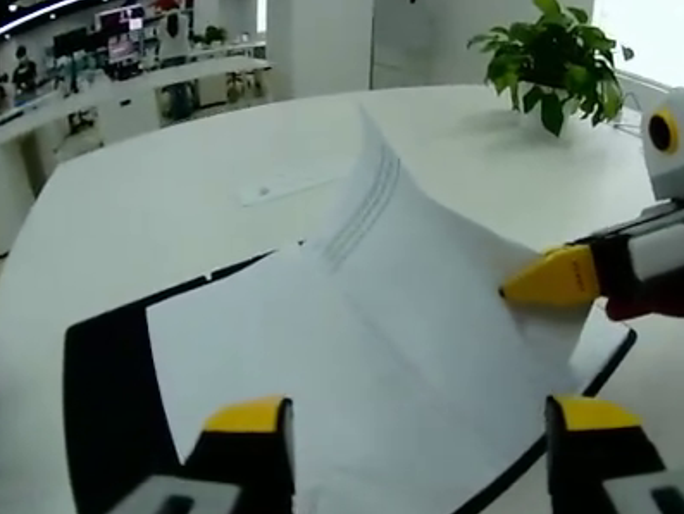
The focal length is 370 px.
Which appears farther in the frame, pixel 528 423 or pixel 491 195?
pixel 491 195

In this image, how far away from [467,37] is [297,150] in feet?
8.429

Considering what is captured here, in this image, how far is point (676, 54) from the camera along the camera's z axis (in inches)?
47.11

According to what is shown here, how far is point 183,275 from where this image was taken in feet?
1.244

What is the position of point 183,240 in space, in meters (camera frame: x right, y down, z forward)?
(-0.205, -0.018, 0.436)

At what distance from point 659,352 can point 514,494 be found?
0.679 feet

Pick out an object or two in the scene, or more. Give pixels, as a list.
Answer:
- raised page (400, 269)

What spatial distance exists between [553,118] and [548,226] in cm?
40.5

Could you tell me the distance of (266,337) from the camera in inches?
11.81

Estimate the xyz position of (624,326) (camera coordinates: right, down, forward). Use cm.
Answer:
(25.5, 7.1, 25.6)

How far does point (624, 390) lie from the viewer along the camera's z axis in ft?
0.713

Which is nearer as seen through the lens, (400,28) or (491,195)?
(491,195)

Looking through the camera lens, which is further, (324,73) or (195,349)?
(324,73)

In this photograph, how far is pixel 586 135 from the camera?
31.26 inches

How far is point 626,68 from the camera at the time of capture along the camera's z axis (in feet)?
5.057

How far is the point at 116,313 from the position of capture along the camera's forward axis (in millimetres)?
331

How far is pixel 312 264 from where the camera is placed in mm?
371

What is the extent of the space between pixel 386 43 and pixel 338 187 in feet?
10.953
